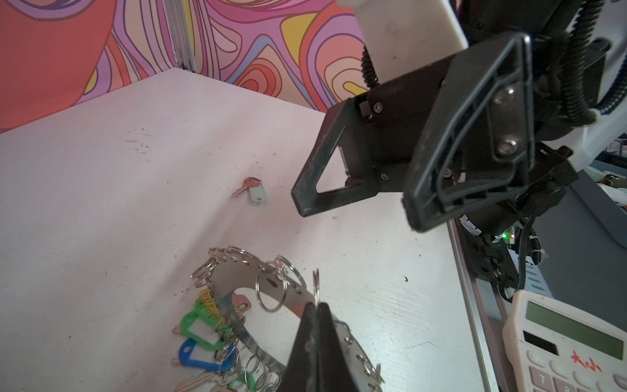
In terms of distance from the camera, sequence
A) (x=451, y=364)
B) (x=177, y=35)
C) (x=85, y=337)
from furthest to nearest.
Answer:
(x=177, y=35) → (x=451, y=364) → (x=85, y=337)

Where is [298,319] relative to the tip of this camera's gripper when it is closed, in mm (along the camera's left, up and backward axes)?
(18, -76, -138)

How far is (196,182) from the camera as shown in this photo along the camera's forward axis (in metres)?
0.339

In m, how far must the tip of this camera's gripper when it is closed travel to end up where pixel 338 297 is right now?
0.176

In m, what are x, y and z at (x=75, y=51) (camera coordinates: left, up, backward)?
(0.465, 0.257, -0.425)

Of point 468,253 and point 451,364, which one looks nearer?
point 451,364

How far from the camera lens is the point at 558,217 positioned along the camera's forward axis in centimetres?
44.0

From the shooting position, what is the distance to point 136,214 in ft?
0.935

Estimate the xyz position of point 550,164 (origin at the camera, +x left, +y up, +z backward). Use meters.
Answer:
(-0.277, 0.030, -0.257)

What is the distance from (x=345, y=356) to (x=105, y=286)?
0.835 ft

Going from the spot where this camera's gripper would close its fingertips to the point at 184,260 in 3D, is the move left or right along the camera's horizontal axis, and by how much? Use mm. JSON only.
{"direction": "left", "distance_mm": 152}

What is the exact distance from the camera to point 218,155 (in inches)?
15.37

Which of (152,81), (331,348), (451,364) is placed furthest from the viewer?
(152,81)

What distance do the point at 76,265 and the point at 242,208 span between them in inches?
7.03

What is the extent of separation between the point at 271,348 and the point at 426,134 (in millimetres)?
223

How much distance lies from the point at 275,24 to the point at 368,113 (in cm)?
54.7

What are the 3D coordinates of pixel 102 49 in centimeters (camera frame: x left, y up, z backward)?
(45.1, 28.5, -46.6)

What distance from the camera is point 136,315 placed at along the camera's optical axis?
21.1 cm

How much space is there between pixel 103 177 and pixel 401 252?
44.2 centimetres

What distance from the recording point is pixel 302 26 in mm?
538

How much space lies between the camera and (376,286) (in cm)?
27.4

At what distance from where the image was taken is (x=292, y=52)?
57.9cm

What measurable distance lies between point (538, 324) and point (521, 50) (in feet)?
0.946

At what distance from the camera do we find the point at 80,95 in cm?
45.1

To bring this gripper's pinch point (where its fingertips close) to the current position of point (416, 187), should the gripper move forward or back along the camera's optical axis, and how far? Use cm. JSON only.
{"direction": "back", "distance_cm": 2.1}

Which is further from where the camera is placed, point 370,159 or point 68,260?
point 68,260

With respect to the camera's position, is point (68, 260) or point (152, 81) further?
point (152, 81)
